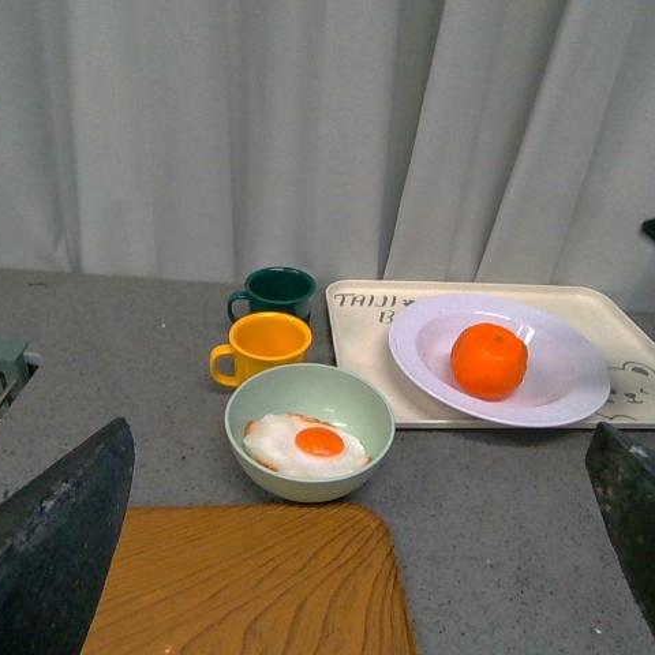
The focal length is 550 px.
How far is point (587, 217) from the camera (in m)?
0.670
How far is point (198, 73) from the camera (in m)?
0.583
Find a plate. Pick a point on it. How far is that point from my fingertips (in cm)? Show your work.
Where the fingertips would meet: at (361, 434), depth: about 10.2 cm
Plate: at (566, 385), depth: about 56.6 cm
Ahead = object depth - fingertip depth = 56.6 - 10.2 = 46.4 cm
Right of the fingertips: about 26.2 cm
Down from the fingertips: about 3.4 cm
Straight-line distance = sqrt(ahead^2 + right^2 + down^2) = sqrt(46.4^2 + 26.2^2 + 3.4^2) = 53.4 cm
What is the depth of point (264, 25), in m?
0.562
